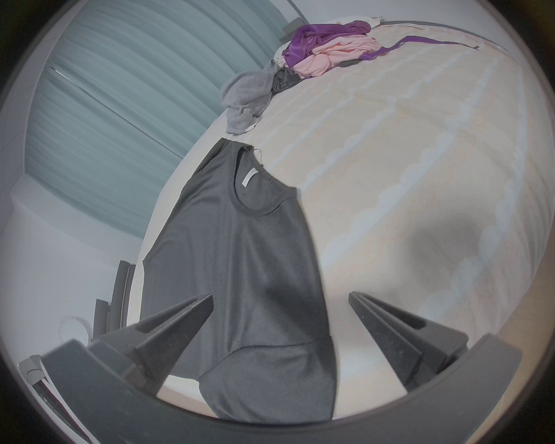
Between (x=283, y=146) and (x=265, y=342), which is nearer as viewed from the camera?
(x=265, y=342)

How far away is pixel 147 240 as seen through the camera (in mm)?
703

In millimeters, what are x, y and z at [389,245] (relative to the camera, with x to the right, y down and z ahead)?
(77, 16, 88)

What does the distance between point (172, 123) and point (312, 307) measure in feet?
5.81

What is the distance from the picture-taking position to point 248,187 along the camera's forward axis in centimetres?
21.6

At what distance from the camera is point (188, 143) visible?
4.300 ft

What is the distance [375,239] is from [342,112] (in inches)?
7.15

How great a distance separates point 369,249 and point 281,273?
0.07 m

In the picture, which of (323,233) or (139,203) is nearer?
(323,233)

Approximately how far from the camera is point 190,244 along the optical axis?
0.853 ft

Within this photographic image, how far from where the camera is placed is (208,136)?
73.3 cm

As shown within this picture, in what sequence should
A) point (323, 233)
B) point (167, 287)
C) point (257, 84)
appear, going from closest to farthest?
point (323, 233)
point (167, 287)
point (257, 84)

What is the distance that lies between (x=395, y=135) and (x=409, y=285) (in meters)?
0.14

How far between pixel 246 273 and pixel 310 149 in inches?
6.54

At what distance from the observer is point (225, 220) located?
0.709 feet

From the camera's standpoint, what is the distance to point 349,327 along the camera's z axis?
0.08m

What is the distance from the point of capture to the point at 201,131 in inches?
50.07

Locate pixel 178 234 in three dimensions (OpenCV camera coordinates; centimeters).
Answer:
(-24.0, 3.0, 32.4)

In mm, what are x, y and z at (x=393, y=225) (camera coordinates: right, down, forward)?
(83, 3, 91)

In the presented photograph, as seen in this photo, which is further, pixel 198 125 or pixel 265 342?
pixel 198 125

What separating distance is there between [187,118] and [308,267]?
66.82 inches

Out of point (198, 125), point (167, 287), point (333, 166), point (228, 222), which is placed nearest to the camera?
point (333, 166)

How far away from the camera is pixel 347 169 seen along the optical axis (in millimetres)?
133
